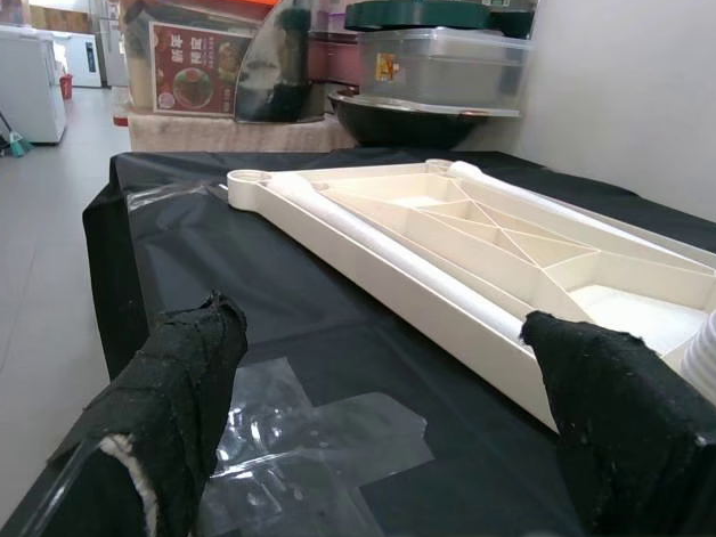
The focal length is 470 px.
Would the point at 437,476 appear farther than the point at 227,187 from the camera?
No

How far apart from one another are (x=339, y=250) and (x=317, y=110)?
91.7 centimetres

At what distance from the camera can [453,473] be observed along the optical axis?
0.226 meters

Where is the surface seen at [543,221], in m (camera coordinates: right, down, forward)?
(0.213, -0.054, 0.532)

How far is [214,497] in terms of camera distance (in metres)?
0.206

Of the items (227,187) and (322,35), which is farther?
(322,35)

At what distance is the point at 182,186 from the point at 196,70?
57.6cm

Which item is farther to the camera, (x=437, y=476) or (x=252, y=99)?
(x=252, y=99)

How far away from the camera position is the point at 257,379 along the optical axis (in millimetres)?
278

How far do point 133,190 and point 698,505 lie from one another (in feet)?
1.955

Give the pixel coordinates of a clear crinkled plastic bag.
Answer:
(298,433)

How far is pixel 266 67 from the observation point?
1.066 meters

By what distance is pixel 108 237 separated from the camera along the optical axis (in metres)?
0.768

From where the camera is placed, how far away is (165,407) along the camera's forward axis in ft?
0.213

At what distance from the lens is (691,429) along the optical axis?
0.060 metres

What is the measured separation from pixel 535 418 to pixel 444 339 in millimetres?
76

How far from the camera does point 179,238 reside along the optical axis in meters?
0.440

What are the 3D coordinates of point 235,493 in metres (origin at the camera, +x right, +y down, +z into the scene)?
(-0.056, 0.102, 0.209)
